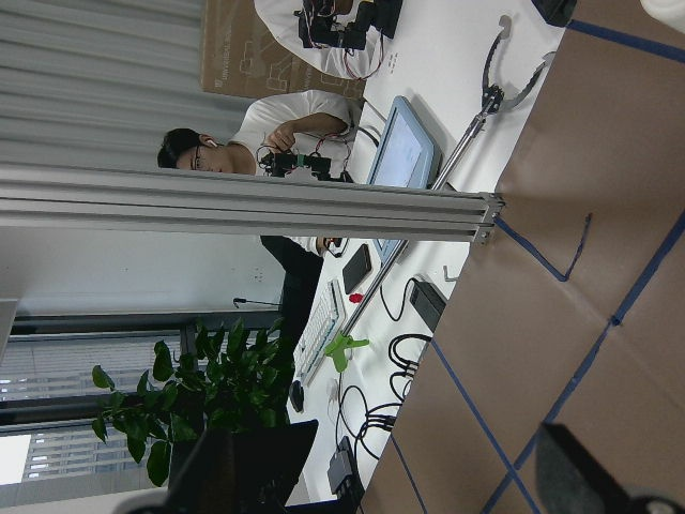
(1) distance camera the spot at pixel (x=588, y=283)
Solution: 52.7 centimeters
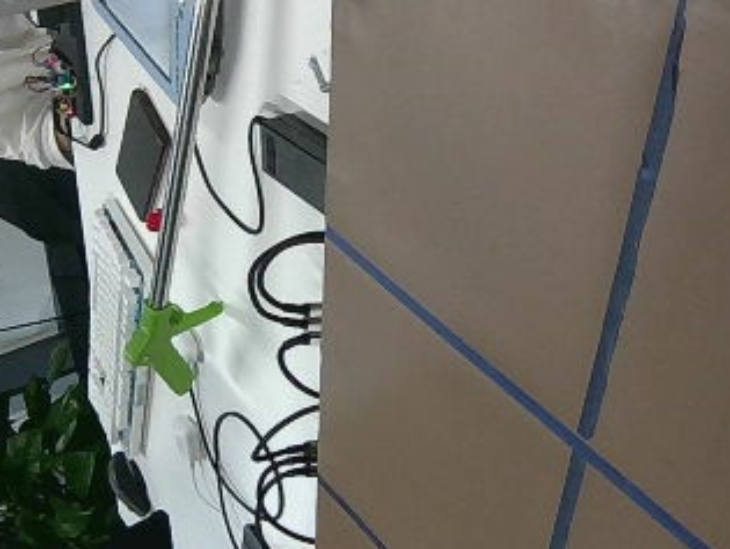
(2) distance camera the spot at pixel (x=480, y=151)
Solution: 56.3 centimeters
